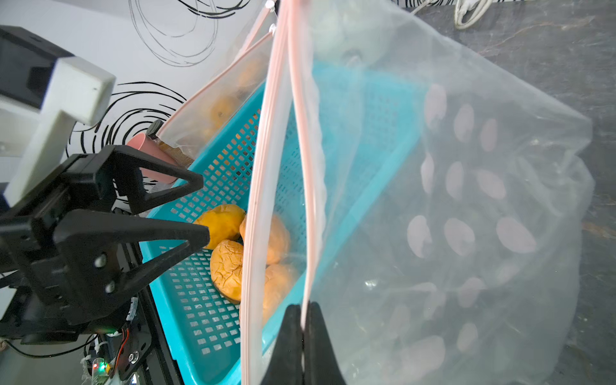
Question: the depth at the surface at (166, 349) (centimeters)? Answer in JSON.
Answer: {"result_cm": 33.1}

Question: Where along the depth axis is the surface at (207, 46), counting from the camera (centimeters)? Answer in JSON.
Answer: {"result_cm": 58.4}

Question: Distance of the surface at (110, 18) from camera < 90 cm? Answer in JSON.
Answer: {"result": true}

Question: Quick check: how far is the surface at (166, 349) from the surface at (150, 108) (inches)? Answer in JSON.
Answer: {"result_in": 20.3}

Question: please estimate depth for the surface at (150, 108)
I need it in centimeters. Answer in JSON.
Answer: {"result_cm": 55.6}

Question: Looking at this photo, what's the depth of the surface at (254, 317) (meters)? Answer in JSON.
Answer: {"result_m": 0.091}

